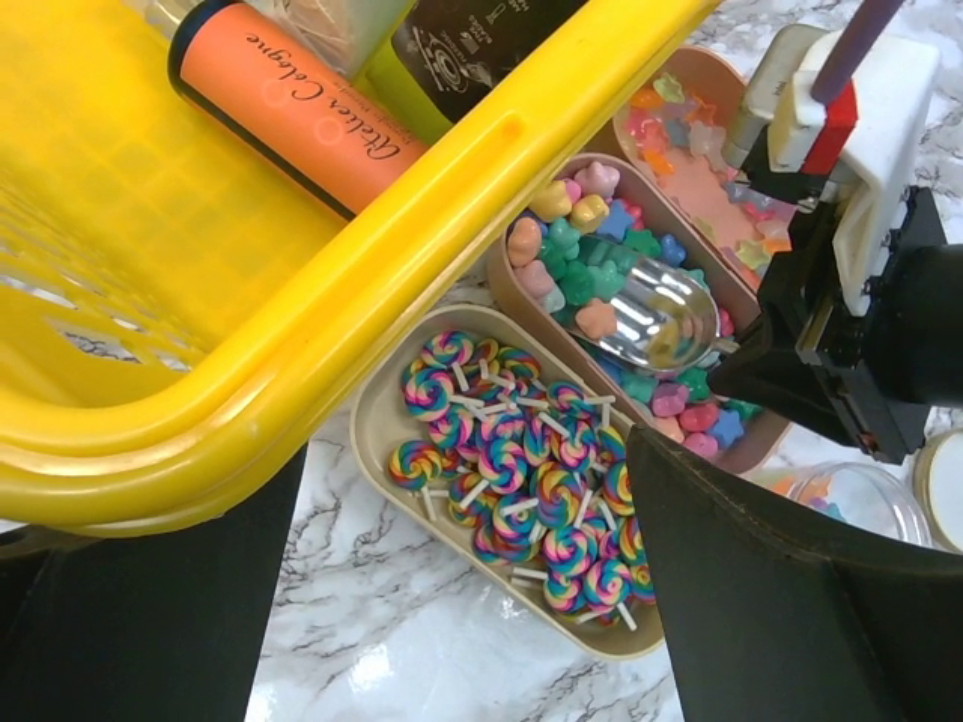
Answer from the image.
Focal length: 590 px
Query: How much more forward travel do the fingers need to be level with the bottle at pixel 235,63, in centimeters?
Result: Close to 18.8 centimeters.
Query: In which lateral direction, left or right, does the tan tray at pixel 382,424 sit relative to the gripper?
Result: Left!
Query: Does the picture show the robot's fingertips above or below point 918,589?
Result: In the picture, the robot's fingertips are above point 918,589.
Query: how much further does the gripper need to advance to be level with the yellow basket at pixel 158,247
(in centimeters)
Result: I'd say 14.9 centimeters.
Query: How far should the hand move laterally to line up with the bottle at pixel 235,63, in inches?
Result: 4.1 inches to the left or so.
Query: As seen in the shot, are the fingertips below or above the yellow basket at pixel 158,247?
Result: In the shot, the fingertips are below the yellow basket at pixel 158,247.
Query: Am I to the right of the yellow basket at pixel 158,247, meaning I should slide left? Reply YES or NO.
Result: YES
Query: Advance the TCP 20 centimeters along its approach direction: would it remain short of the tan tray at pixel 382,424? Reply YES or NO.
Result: NO
